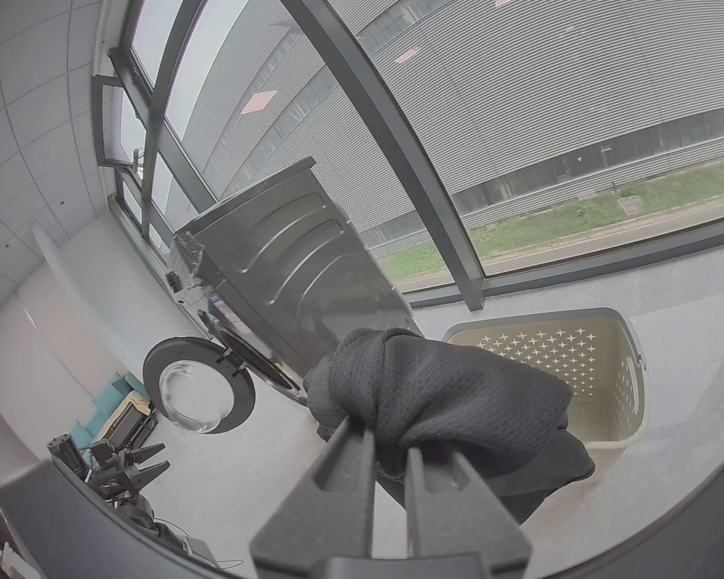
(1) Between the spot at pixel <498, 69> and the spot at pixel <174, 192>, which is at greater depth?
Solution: spot at pixel <174, 192>
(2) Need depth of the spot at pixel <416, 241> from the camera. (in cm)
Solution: 109.4
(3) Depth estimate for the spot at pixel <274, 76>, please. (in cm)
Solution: 81.9
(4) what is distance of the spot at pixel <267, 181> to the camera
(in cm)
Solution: 51.0
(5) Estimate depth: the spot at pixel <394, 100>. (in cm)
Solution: 71.4
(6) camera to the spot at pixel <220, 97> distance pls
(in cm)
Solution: 101.7
